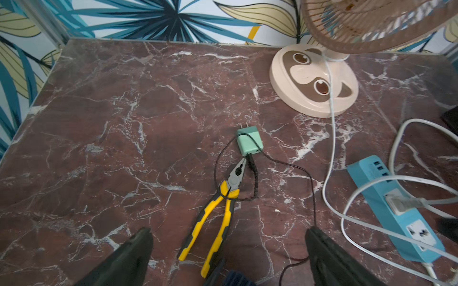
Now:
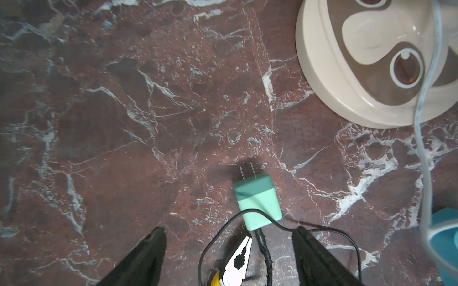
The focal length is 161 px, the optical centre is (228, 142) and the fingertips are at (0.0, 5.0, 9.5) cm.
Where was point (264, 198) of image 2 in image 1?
[253, 135]
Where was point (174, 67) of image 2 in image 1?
[206, 80]
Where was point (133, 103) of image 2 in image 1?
[183, 93]
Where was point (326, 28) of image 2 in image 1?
[283, 70]
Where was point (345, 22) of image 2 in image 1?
[291, 68]
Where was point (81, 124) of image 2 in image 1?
[153, 100]
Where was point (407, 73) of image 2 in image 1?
[322, 89]
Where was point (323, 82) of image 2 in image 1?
[283, 91]
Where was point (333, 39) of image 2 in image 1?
[286, 74]
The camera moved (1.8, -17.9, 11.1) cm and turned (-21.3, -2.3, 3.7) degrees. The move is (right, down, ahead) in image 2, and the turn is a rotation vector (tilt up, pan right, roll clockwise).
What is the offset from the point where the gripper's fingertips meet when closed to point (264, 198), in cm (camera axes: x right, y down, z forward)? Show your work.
In image 1: (253, 135)
Lens distortion: small
With the camera's turn undone = (253, 135) rotated by (21.3, 2.3, -3.7) degrees = (260, 69)
Parallax in y = 69 - 198 = -129 px
Pixels from centre = 69 - 142 = -73 px
Depth = (focal length * move down - pixels from centre * move ahead) / parallax = (161 * (-17.9) - (-73) * 11.1) / (-129) = (-2881.9 - (-810.3)) / (-129) = -2071.6 / (-129) = 16.1 cm
Right of the camera: about 3.6 cm
Down from the camera: about 5.3 cm
Offset = (right, down, depth) - fingertips = (3.6, 5.3, 16.1) - (0.0, 5.0, 9.5) = (3.6, 0.3, 6.6) cm
Would the fingertips close on that exact spot? no
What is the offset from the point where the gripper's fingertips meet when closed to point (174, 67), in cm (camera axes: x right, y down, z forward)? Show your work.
In image 1: (206, 80)
Lens distortion: small, but non-square pixels can throw off triangulation
Estimated depth: about 20.3 cm
Right of the camera: about -6.9 cm
Down from the camera: about -8.9 cm
Offset = (right, down, depth) - fingertips = (-6.9, -8.9, 20.3) - (0.0, 5.0, 9.5) = (-6.9, -13.9, 10.8) cm
Would the fingertips close on that exact spot? no
